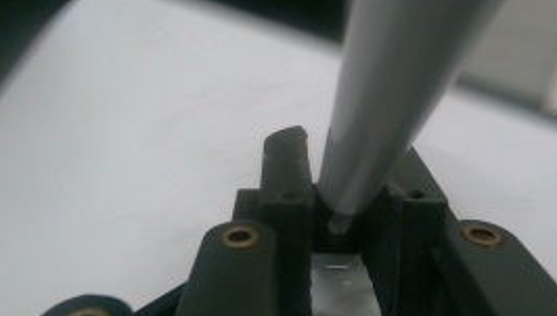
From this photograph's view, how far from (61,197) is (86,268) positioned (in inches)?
1.34

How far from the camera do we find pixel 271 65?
15.1cm

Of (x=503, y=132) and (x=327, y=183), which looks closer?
(x=327, y=183)

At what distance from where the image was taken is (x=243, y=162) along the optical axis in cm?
14.0

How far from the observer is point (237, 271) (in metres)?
0.064

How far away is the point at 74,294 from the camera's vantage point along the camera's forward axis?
15.0 centimetres

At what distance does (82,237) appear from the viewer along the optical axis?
158mm

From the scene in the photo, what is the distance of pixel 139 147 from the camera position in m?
0.164

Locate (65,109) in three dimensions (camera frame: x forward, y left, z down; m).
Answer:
(0.192, 0.089, -0.020)

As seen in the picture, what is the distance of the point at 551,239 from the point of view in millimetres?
102

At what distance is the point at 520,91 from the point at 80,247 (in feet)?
4.812

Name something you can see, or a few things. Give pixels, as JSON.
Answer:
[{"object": "grey tapered pen-like rod", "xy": [415, 24]}]

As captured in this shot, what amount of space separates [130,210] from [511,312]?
125mm

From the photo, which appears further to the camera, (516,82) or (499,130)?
(516,82)

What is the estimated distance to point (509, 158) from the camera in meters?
0.109

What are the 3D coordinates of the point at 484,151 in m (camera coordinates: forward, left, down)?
(0.112, -0.051, -0.002)

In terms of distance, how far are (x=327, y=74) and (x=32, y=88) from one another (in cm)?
14.6

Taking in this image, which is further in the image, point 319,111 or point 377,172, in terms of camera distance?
point 319,111
